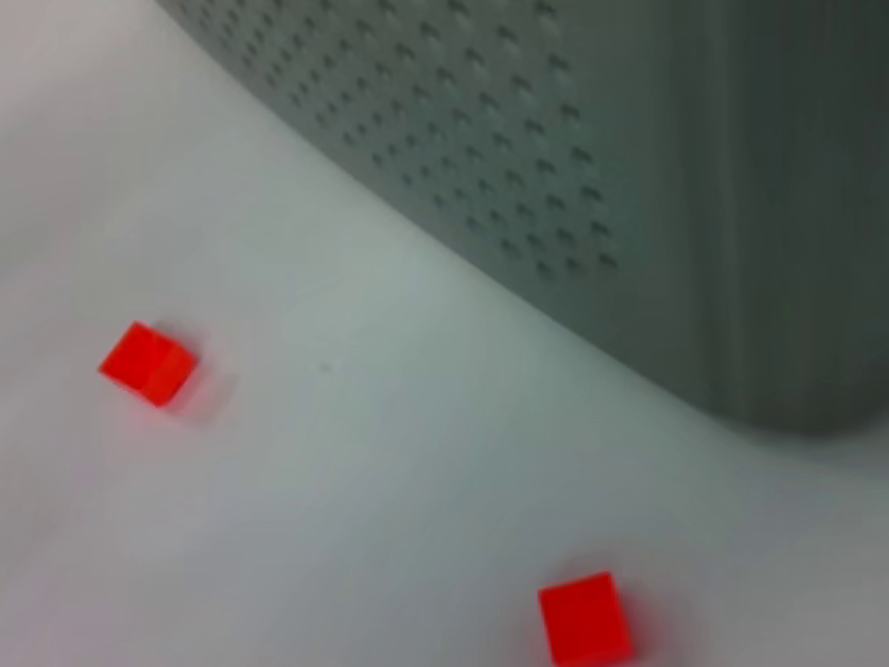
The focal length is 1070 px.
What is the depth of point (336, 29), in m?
0.20
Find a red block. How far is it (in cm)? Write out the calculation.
Location: (584, 618)
Opposite edges: (547, 634), (622, 614)
Size in the image = √((622 − 547)² + (634 − 614)²) = 78 px
Physical size ≈ 1.6 cm
Distance = focal length × physical size / size in the image = 1070 × 1.6 / 78 = 21.9 cm
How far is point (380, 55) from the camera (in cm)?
19.4
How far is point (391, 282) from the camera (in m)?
0.28
